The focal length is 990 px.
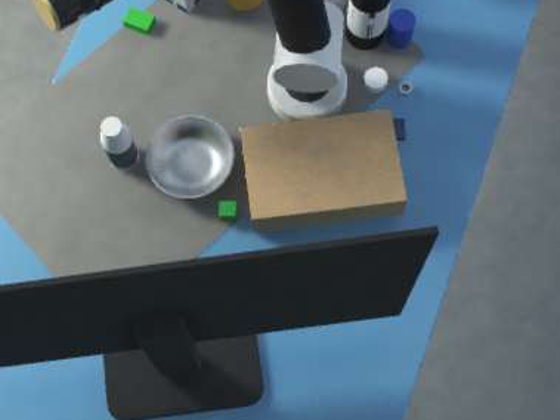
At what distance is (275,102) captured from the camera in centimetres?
149.5

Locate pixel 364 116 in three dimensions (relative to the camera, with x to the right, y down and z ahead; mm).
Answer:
(121, -135, 1450)

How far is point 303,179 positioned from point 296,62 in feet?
0.573

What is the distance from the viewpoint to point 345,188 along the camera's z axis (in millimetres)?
1416

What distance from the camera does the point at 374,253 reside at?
102.1 cm

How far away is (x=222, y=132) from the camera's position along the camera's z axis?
1480 mm

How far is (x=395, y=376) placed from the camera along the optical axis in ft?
4.594

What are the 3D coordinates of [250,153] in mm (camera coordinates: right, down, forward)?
(-43, -82, 1434)

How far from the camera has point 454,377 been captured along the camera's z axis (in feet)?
7.250

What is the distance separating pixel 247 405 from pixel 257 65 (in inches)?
20.60

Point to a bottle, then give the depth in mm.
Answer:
[370, 0], 1418 mm

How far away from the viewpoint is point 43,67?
2.458 m

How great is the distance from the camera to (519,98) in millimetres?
2415
